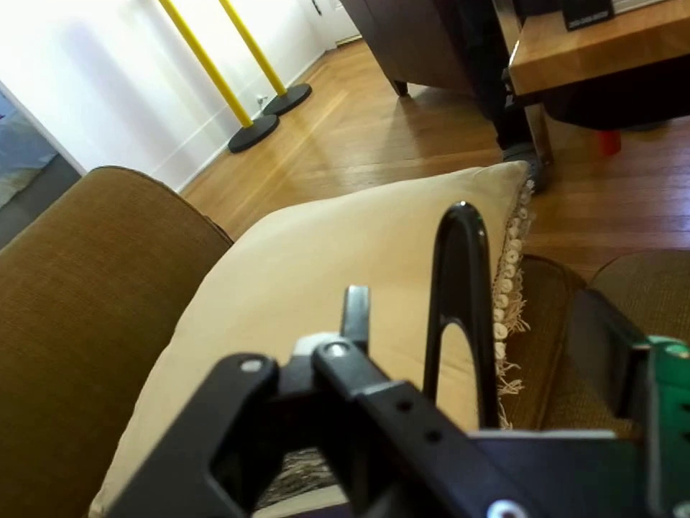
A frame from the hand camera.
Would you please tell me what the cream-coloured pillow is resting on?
A brown sofa.
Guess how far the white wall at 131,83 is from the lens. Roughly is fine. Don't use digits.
two hundred eighty centimetres
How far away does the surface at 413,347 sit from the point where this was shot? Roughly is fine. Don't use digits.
forty-five centimetres
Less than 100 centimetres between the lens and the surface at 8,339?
yep
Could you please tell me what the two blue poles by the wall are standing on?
The poles are yellow; they stand on round black bases.
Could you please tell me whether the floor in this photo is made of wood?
Yes, the floor is wooden.
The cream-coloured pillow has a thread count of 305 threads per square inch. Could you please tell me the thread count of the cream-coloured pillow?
The pillow's thread count is 305 threads per square inch.
